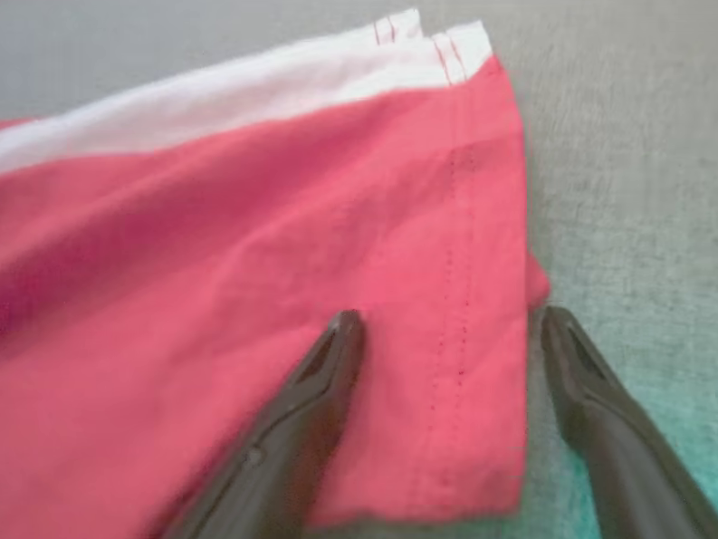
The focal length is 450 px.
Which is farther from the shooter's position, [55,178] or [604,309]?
[55,178]

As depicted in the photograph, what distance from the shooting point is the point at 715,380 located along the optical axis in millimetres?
80

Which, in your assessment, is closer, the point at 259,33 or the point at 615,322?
the point at 615,322

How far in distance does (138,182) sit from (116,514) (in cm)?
8.3

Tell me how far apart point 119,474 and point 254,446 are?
0.126 feet

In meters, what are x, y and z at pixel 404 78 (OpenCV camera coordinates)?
(0.015, -0.063, 0.150)

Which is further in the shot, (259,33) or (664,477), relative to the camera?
(259,33)

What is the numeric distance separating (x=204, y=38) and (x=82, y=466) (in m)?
0.217

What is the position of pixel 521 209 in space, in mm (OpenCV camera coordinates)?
(40, -15, 106)

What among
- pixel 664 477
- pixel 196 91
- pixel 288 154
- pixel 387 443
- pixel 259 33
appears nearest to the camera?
pixel 664 477

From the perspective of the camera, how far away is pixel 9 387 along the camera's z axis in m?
0.115

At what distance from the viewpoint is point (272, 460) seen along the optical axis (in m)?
0.072

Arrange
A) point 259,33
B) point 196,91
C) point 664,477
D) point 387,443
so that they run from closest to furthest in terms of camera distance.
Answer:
point 664,477, point 387,443, point 196,91, point 259,33

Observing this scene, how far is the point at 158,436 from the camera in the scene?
98mm

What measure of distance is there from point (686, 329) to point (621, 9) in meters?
0.158

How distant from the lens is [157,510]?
0.087 meters

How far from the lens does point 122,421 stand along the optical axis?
0.102 m

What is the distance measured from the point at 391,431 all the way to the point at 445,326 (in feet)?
0.080

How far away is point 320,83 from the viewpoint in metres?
0.158

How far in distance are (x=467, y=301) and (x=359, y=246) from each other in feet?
0.106

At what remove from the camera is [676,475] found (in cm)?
5.6

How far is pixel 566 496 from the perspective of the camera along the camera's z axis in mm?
79

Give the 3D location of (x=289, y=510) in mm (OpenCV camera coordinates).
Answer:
(-11, 37, 70)
